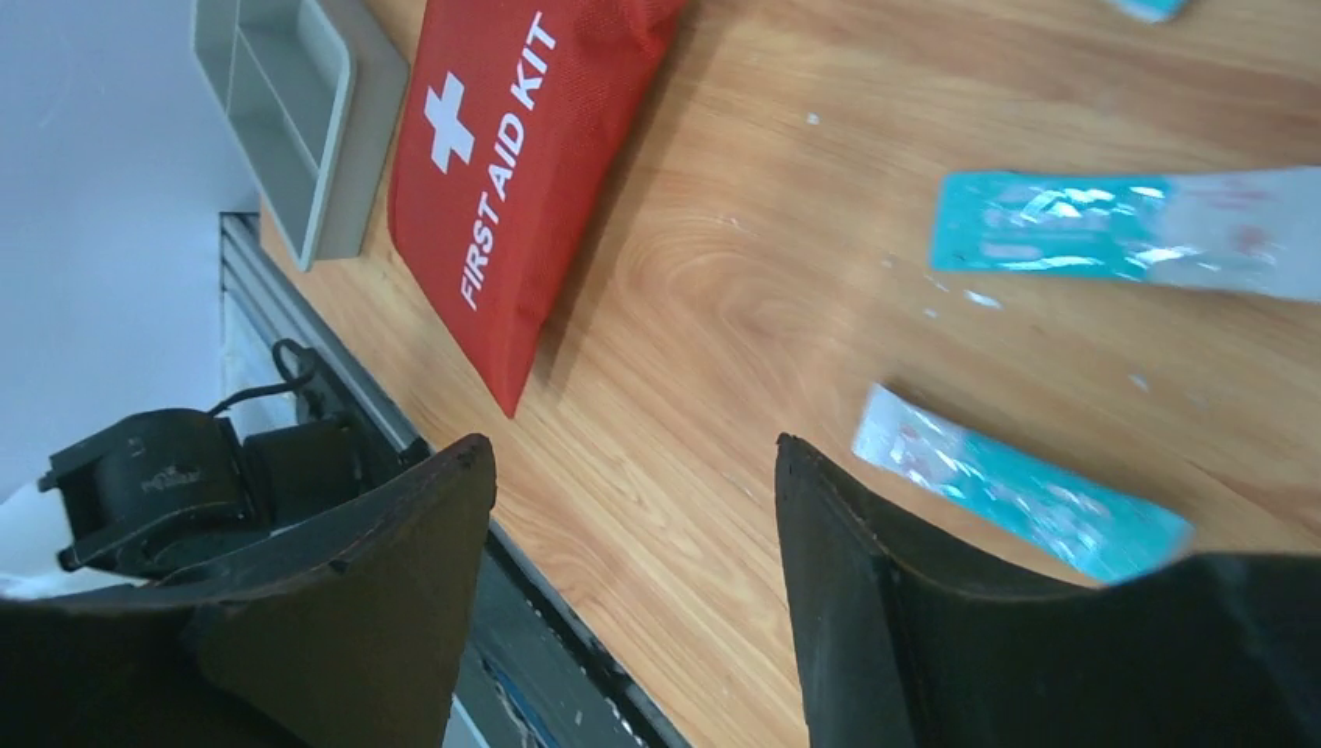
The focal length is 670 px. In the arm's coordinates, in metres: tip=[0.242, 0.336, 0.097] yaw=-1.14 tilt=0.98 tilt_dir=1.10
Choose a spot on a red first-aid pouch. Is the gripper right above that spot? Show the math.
Red first-aid pouch: pixel (535, 69)
Going straight down, the gripper lands at: (812, 395)
Error right in the image ≈ -0.075 m
Error up in the image ≈ 0.100 m
Image right, in the arm's axes = (cos(yaw), sin(yaw)) = (cos(-1.14), sin(-1.14)) = (0.418, -0.909)
Image up, in the arm's axes = (-sin(yaw), cos(yaw)) = (0.909, 0.418)
Move = error right · image right + error up · image up = -0.075 · (0.418, -0.909) + 0.100 · (0.909, 0.418) = (0.060, 0.110) m
Goal = tip + move = (0.242, 0.336) + (0.060, 0.110) = (0.302, 0.446) m
Length of the move = √(0.060² + 0.110²) = 0.125 m
Lined up (within 0.02 m)? 0.125 ≥ 0.02, so no
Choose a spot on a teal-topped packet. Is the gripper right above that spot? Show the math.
Teal-topped packet: pixel (1108, 530)
Going straight down, the gripper lands at: (812, 395)
Error right in the image ≈ 0.080 m
Error up in the image ≈ -0.020 m
Image right, in the arm's axes = (cos(yaw), sin(yaw)) = (cos(-1.14), sin(-1.14)) = (0.418, -0.909)
Image up, in the arm's axes = (-sin(yaw), cos(yaw)) = (0.909, 0.418)
Move = error right · image right + error up · image up = 0.080 · (0.418, -0.909) + (-0.020) · (0.909, 0.418) = (0.015, -0.081) m
Goal = tip + move = (0.242, 0.336) + (0.015, -0.081) = (0.257, 0.255) m
Length of the move = √(0.015² + (-0.081)²) = 0.082 m
Lined up (within 0.02 m)? 0.082 ≥ 0.02, so no
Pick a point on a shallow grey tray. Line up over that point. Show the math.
Shallow grey tray: pixel (304, 69)
Going straight down, the gripper lands at: (812, 395)
Error right in the image ≈ -0.352 m
Error up in the image ≈ 0.159 m
Image right, in the arm's axes = (cos(yaw), sin(yaw)) = (cos(-1.14), sin(-1.14)) = (0.418, -0.909)
Image up, in the arm's axes = (-sin(yaw), cos(yaw)) = (0.909, 0.418)
Move = error right · image right + error up · image up = -0.352 · (0.418, -0.909) + 0.159 · (0.909, 0.418) = (-0.003, 0.386) m
Goal = tip + move = (0.242, 0.336) + (-0.003, 0.386) = (0.239, 0.722) m
Length of the move = √((-0.003)² + 0.386²) = 0.386 m
Lined up to begin with (within 0.02 m)? 0.386 ≥ 0.02, so no
